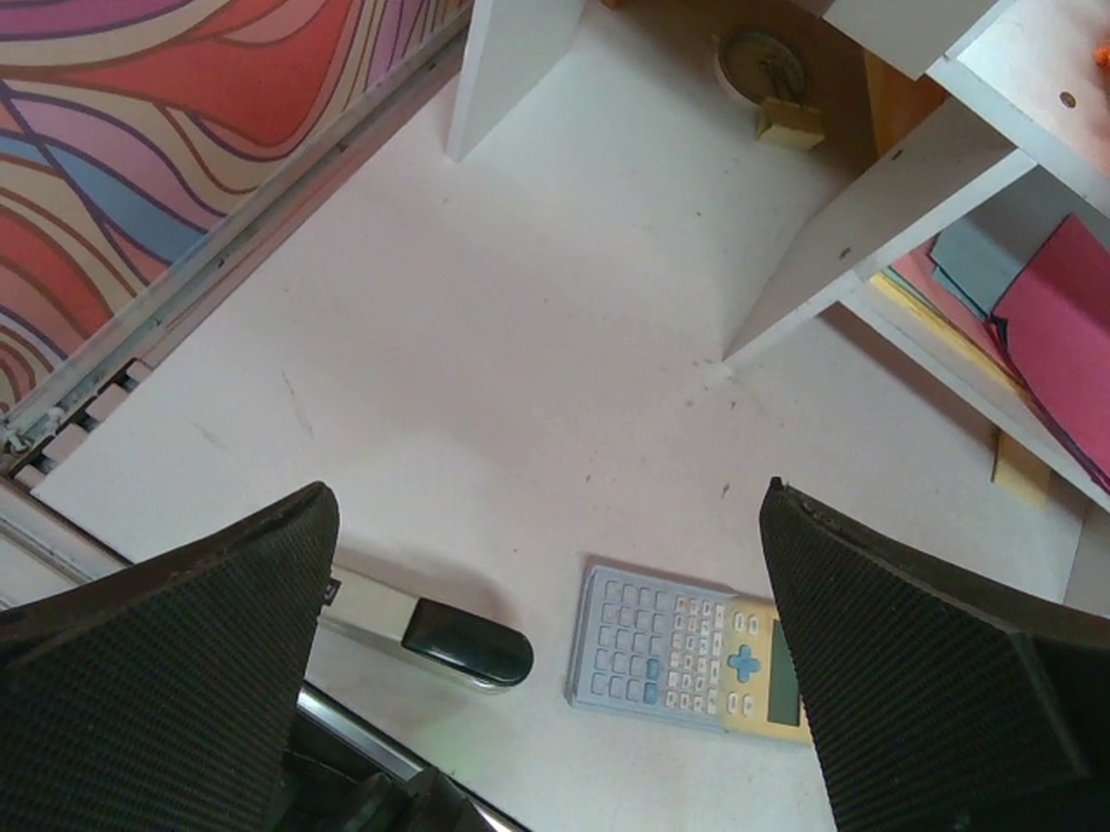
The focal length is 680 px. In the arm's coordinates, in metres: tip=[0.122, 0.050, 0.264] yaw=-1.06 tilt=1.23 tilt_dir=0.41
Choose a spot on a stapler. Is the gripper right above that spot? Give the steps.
Stapler: pixel (425, 633)
Going straight down, the gripper lands at: (420, 591)
Offset right in the picture ≈ -0.002 m
Offset up in the picture ≈ -0.024 m
Picture right, in the arm's axes = (cos(yaw), sin(yaw)) = (cos(-1.06), sin(-1.06)) = (0.489, -0.872)
Picture up, in the arm's axes = (-sin(yaw), cos(yaw)) = (0.872, 0.489)
Move = offset right * picture right + offset up * picture up = -0.002 * (0.489, -0.872) + (-0.024) * (0.872, 0.489) = (-0.022, -0.010) m
Goal = tip + move = (0.122, 0.050) + (-0.022, -0.010) = (0.100, 0.040) m
Distance to move = sqrt((-0.022)^2 + (-0.010)^2) = 0.024 m
Lined up (within 0.02 m)? 0.024 >= 0.02, so no
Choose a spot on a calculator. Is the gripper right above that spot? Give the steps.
Calculator: pixel (694, 652)
Going straight down, the gripper lands at: (420, 591)
Offset right in the picture ≈ 0.161 m
Offset up in the picture ≈ -0.033 m
Picture right, in the arm's axes = (cos(yaw), sin(yaw)) = (cos(-1.06), sin(-1.06)) = (0.489, -0.872)
Picture up, in the arm's axes = (-sin(yaw), cos(yaw)) = (0.872, 0.489)
Move = offset right * picture right + offset up * picture up = 0.161 * (0.489, -0.872) + (-0.033) * (0.872, 0.489) = (0.050, -0.157) m
Goal = tip + move = (0.122, 0.050) + (0.050, -0.157) = (0.172, -0.107) m
Distance to move = sqrt(0.050^2 + (-0.157)^2) = 0.165 m
Lined up (within 0.02 m)? 0.165 >= 0.02, so no
